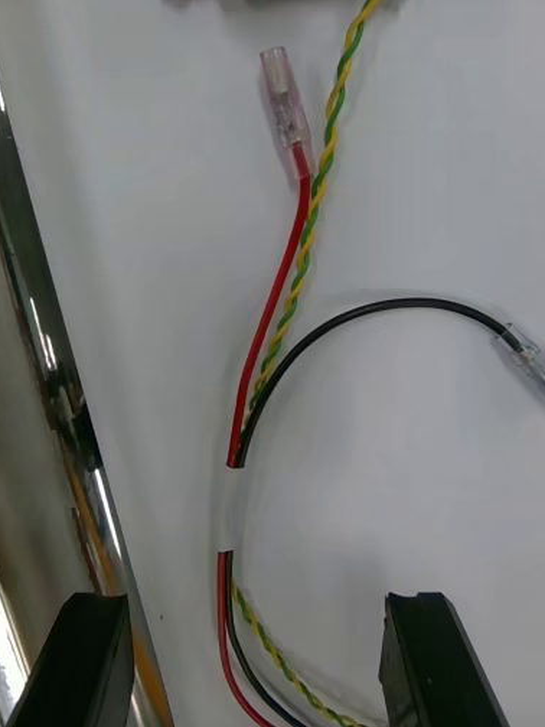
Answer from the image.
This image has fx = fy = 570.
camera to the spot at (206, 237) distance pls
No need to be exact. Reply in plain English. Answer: The depth is 12 centimetres.
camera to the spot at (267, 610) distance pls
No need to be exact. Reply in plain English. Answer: The depth is 15 centimetres.
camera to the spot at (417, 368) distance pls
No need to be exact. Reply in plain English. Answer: The depth is 12 centimetres.
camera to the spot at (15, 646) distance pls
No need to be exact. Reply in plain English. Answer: The depth is 12 centimetres.
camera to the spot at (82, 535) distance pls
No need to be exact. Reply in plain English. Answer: The depth is 14 centimetres.
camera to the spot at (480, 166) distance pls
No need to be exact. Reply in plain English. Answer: The depth is 11 centimetres.
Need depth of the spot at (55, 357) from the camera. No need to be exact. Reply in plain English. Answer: The depth is 13 centimetres.
